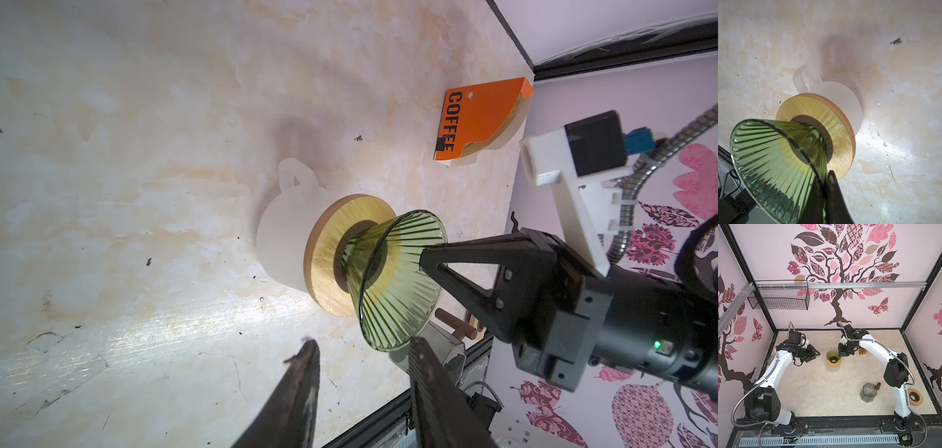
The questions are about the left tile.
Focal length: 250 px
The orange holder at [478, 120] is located 380 millimeters from the end effector's fingertips.
